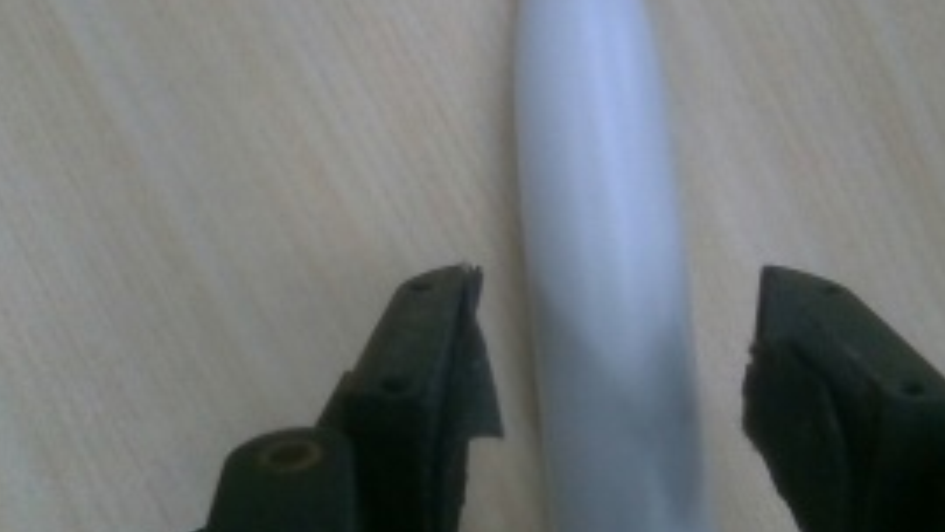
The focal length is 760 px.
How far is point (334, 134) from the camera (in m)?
0.132
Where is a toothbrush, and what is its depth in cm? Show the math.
Position in the image: (600, 208)
Endpoints: (530, 282), (683, 266)
Size in the image = √((683 − 530)² + (282 − 266)²) = 154 px
Actual size ≈ 2.5 cm
Depth = focal length × actual size ÷ size in the image = 760 × 2.5 ÷ 154 = 12.3 cm
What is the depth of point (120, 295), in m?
0.128
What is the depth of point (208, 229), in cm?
12.9
